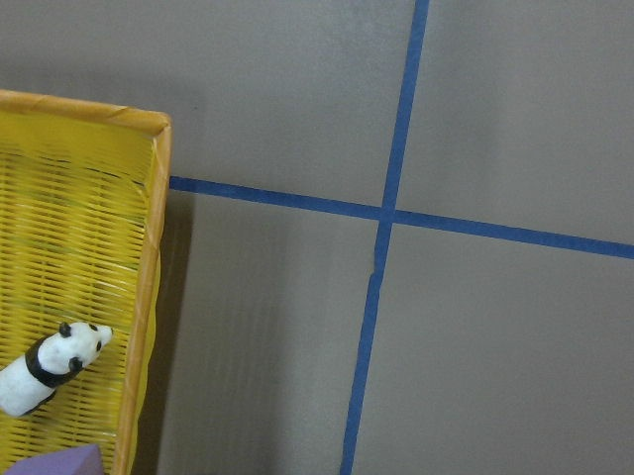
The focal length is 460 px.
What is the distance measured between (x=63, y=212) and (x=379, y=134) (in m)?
0.241

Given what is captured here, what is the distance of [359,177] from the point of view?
341 millimetres

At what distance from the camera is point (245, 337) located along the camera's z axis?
34.8cm

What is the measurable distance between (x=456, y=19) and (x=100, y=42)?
0.867ft

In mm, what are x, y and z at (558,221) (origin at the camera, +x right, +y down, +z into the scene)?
(177, -11, 337)

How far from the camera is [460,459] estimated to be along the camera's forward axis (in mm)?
347

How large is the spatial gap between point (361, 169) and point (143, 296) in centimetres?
17.4

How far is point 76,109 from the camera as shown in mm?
275

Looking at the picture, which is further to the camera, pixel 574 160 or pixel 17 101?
pixel 574 160

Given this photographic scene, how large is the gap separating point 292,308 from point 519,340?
171mm

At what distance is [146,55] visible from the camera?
1.123ft

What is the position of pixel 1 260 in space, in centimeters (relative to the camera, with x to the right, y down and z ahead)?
(-23.7, 1.9, 34.1)

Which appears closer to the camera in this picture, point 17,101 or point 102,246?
point 17,101

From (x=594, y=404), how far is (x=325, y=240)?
236mm

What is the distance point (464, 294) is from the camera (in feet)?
1.122

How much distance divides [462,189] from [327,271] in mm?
117

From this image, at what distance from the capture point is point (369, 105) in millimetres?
338

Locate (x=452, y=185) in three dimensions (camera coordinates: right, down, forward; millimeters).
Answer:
(99, -37, 339)

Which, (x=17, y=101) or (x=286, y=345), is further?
(x=286, y=345)

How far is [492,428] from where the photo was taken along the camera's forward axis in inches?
13.60

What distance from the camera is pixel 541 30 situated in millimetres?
331
